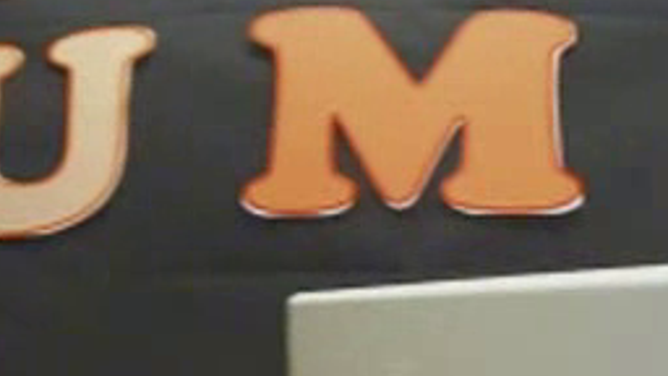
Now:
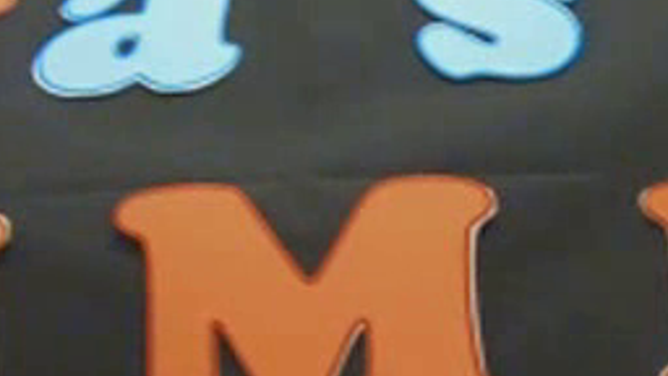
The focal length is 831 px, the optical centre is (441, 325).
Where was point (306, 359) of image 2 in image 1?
[410, 148]
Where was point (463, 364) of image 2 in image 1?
[544, 159]
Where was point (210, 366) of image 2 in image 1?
[326, 153]
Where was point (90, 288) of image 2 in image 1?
[223, 87]
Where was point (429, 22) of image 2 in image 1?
out of view
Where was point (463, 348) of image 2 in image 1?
[545, 147]
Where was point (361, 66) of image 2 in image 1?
out of view
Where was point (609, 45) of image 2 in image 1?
out of view
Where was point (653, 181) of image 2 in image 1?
out of view
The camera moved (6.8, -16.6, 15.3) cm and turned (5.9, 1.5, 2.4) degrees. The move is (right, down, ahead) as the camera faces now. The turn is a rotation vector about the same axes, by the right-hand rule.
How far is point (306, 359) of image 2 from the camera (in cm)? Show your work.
In image 1: (410, 148)
Lens distortion: too large to triangulate
Estimated depth ≈ 83.5 cm
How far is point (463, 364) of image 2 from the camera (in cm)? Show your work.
In image 1: (544, 159)
Lens distortion: too large to triangulate
Estimated depth ≈ 86.1 cm
